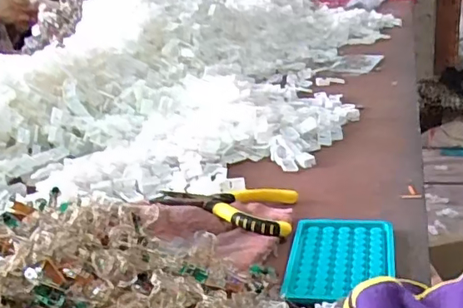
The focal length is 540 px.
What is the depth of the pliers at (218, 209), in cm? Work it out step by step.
Edges: (150, 201), (290, 222)
True span parallel to the image plane: about 15.4 cm
Apparent span = sqrt((290 - 150)^2 + (222 - 201)^2) = 142 px
Distance = focal length * true span / apparent span = 540 * 15.4 / 142 = 58.6 cm
